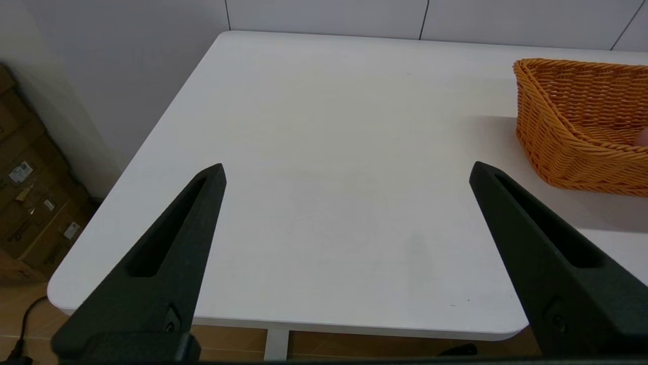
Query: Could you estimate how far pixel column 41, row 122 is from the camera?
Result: 90.9 cm.
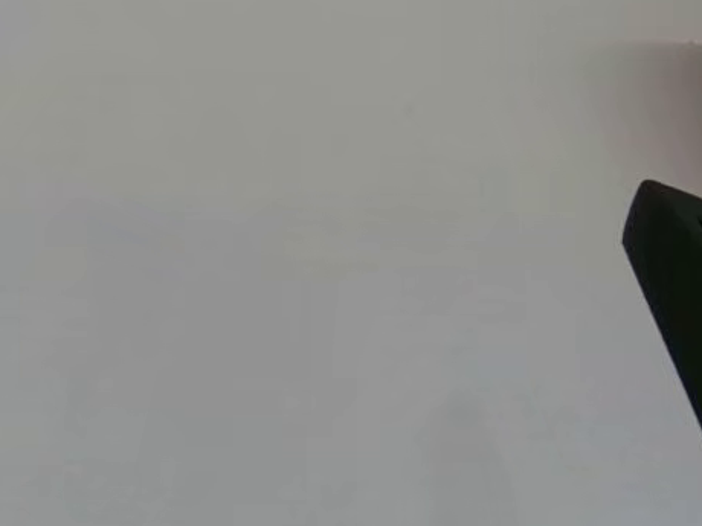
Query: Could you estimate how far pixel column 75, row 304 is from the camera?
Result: 34.4 cm.
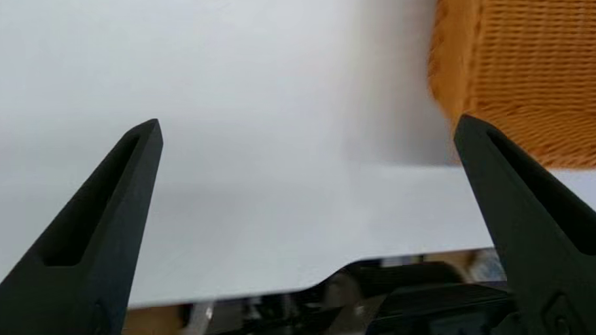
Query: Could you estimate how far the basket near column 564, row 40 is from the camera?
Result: 40.7 cm.
